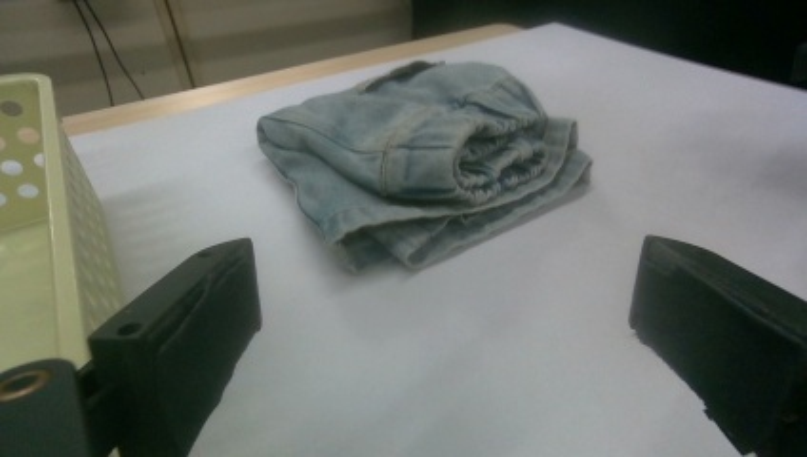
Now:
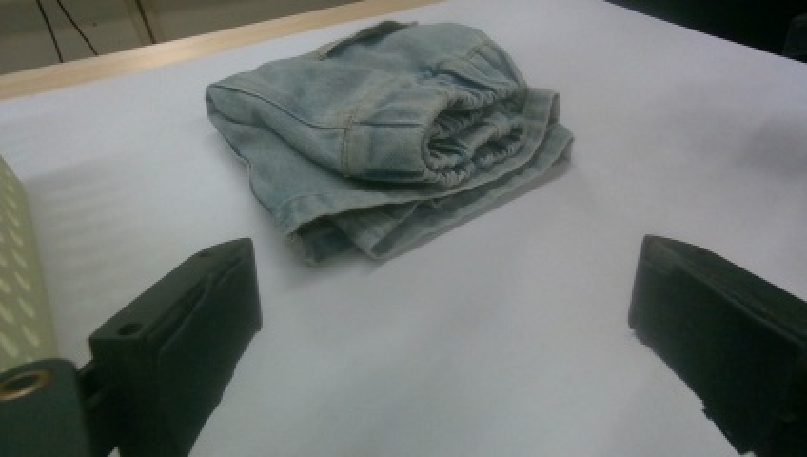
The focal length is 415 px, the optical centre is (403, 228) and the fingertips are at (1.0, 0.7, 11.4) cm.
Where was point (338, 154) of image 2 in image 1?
[377, 174]
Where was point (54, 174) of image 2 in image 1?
[125, 195]
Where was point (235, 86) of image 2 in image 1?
[284, 117]
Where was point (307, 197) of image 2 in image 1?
[351, 210]
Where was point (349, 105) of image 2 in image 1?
[386, 132]
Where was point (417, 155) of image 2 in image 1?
[450, 173]
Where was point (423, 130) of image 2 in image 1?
[454, 151]
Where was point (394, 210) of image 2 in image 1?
[428, 224]
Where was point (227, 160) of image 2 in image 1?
[275, 182]
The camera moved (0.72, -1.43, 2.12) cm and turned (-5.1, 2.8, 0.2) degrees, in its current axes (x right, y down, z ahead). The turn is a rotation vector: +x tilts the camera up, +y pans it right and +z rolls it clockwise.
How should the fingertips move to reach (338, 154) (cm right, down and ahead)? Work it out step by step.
In image 1: (377, 174)
Lens distortion: small
Corrected for the turn = (377, 174) rotated by (5.1, -2.8, -0.2) degrees = (356, 136)
Disparity in x = 356 - 338 = 18 px
Pixels from centre = 356 - 403 = -47 px
Depth = (focal length * move right - pixels from centre * move ahead) / disparity = (415 * 0.72 - (-47) * 2.12) / 18 = (298.8 - (-99.64)) / 18 = 398.44 / 18 = 22.1 cm
Right of the camera = (x - centre x) * depth / focal length = (338 - 403) * 22.1 / 415 = -3.5 cm
Down from the camera = (y - centre y) * depth / focal length = (154 - 228) * 22.1 / 415 = -3.9 cm
From the fingertips = (right, down, depth) - fingertips = (-3.5, -3.9, 22.1) - (1.0, 0.7, 11.4) = (-4.5, -4.6, 10.7) cm
Between the fingers? no
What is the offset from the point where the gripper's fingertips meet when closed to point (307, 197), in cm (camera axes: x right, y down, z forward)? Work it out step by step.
In image 1: (351, 210)
Lens distortion: small
Corrected for the turn = (351, 210) rotated by (5.1, -2.8, -0.2) degrees = (330, 173)
Disparity in y = 173 - 197 = -24 px
Pixels from centre = 173 - 228 = -55 px
Depth = (focal length * move down - pixels from centre * move ahead) / disparity = (415 * (-1.43) - (-55) * 2.12) / (-24) = (-593.45 - (-116.6)) / (-24) = -476.85 / (-24) = 19.9 cm
Right of the camera = (x - centre x) * depth / focal length = (307 - 403) * 19.9 / 415 = -4.6 cm
Down from the camera = (y - centre y) * depth / focal length = (197 - 228) * 19.9 / 415 = -1.5 cm
From the fingertips = (right, down, depth) - fingertips = (-4.6, -1.5, 19.9) - (1.0, 0.7, 11.4) = (-5.6, -2.2, 8.5) cm
Between the fingers? no
